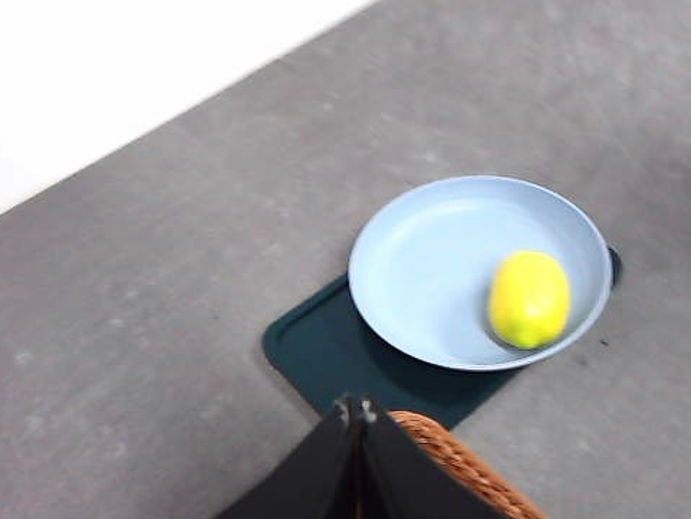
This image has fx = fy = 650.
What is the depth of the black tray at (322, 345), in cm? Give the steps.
Physical size ~ 16.8 cm
Edge pixels: (282, 317), (465, 415)
Size in pixels = sqrt((465 - 282)**2 + (415 - 317)**2) = 208 px
Distance = focal length * physical size / size in pixels = 650 * 16.8 / 208 = 52.5 cm
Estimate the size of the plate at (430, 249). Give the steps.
Physical size ~ 20.3 cm
Edge pixels: (349, 273), (611, 273)
Size in pixels = 611 - 349 = 262 px
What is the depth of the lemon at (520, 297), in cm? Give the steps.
Physical size ~ 5.6 cm
Edge pixels: (490, 290), (568, 309)
Size in pixels = sqrt((568 - 490)**2 + (309 - 290)**2) = 80 px
Distance = focal length * physical size / size in pixels = 650 * 5.6 / 80 = 45.5 cm
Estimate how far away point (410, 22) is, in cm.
81.7
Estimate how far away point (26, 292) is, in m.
0.606
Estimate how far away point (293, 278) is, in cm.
57.4
